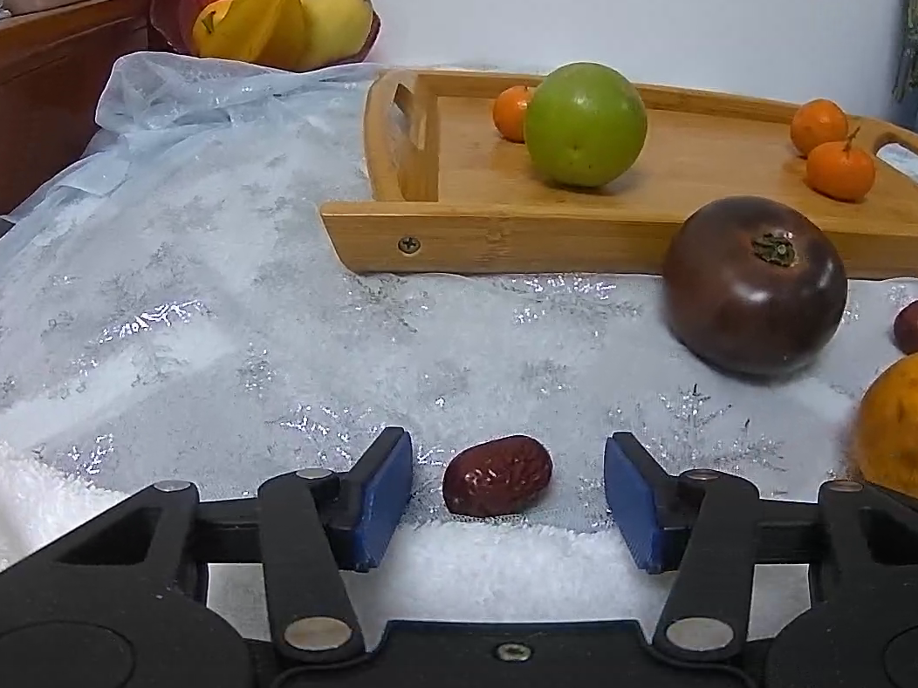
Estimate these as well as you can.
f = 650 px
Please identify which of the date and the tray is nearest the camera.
date
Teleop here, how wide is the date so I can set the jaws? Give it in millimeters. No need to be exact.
19
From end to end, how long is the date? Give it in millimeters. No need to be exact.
28
